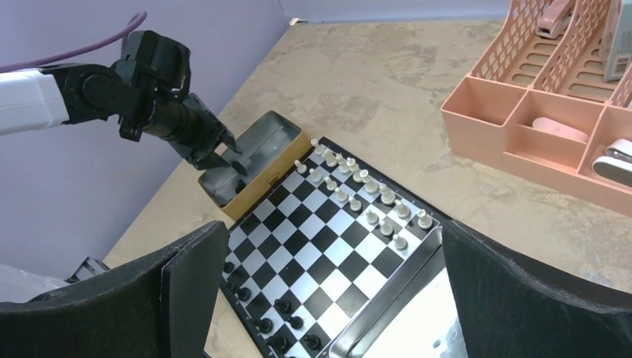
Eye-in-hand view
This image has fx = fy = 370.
(1) Is it more than 0.6 m from the camera to the point at (313, 60)? Answer in JSON.
Solution: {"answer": true}
(2) Is it more than 0.5 m from the camera to the point at (220, 181)? Answer in JSON.
Solution: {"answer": true}
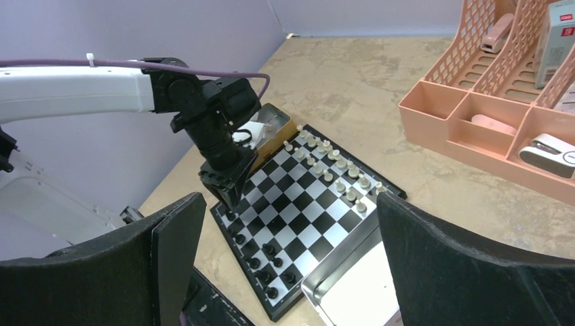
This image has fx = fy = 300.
(3) Is it more than 0.05 m from the camera to the point at (416, 224)? Answer in JSON.
Solution: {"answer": true}
(4) Is it more than 2 m from the camera to the point at (390, 41)? Answer in JSON.
Solution: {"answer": false}
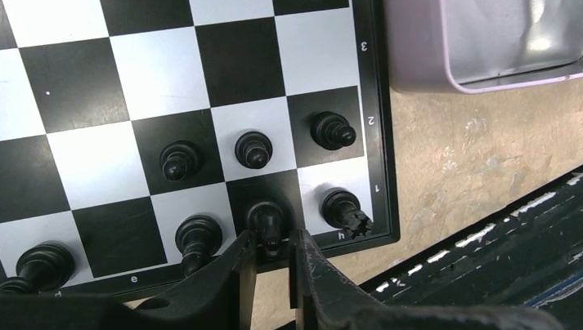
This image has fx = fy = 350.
(5) Is it more than 0.2 m from the camera to the point at (2, 149)? Answer in JSON.
Solution: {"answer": false}
(6) Is it more than 0.07 m from the camera to the point at (190, 235)? Answer in JSON.
Solution: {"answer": true}
